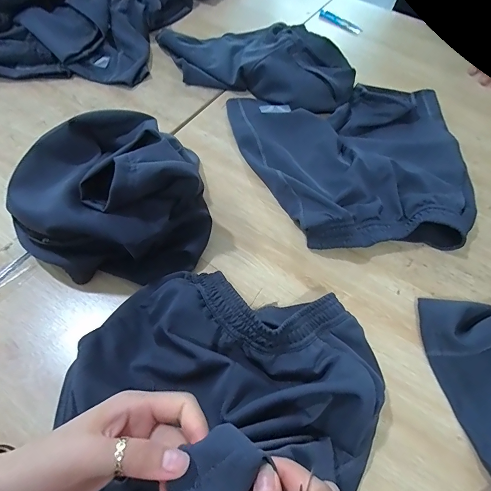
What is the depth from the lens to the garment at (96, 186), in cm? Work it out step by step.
Opposite edges: (6, 204), (207, 205)
Physical size across the line of sight: about 24.3 cm
Size in the image = sqrt((207 - 6)^2 + (205 - 204)^2) = 201 px
Focal length: about 330 px
Depth = focal length * physical size / size in the image = 330 * 24.3 / 201 = 39.9 cm
